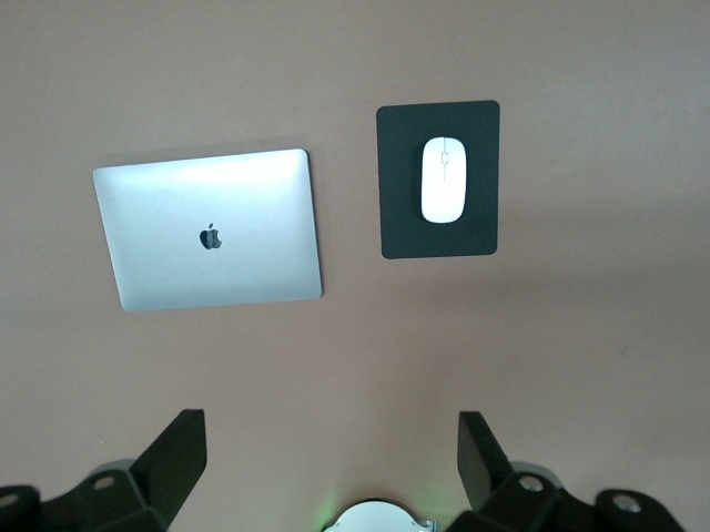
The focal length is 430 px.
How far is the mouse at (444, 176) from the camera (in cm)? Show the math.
Physical span ≈ 11.2 cm
Endpoints: (444, 137), (444, 223)
Apparent span = 223 - 137 = 86 px
Distance from the camera = focal length * physical span / apparent span = 430 * 11.2 / 86 = 56.0 cm
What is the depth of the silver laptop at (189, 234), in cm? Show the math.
Physical span ≈ 30.4 cm
Endpoints: (107, 242), (313, 223)
Apparent span = sqrt((313 - 107)^2 + (242 - 223)^2) = 207 px
Distance from the camera = focal length * physical span / apparent span = 430 * 30.4 / 207 = 63.1 cm
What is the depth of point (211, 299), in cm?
63.6
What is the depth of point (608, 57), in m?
0.551
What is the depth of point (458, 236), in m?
0.610
